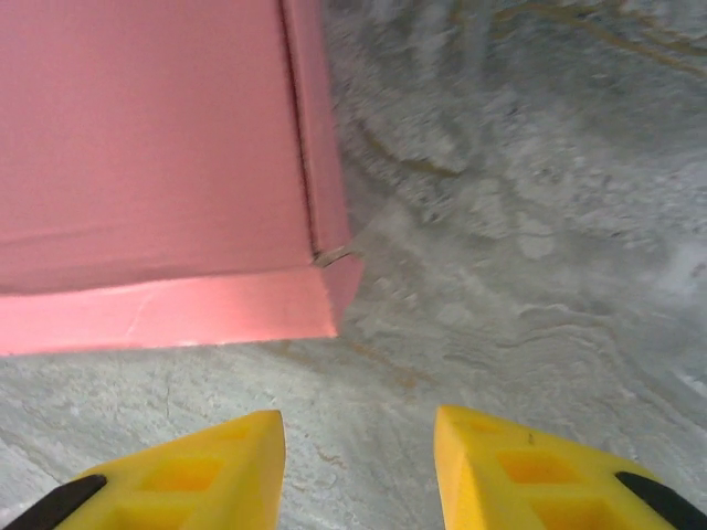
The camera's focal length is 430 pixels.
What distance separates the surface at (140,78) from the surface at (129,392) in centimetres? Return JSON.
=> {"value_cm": 13.8}
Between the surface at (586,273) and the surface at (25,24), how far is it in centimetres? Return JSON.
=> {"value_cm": 20.8}
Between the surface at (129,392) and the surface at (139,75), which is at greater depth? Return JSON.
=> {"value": "surface at (129,392)"}
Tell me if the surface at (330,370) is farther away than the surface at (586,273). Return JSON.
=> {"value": true}
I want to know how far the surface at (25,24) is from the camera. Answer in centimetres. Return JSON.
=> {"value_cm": 14.6}
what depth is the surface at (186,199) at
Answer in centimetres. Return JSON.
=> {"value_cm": 14.2}
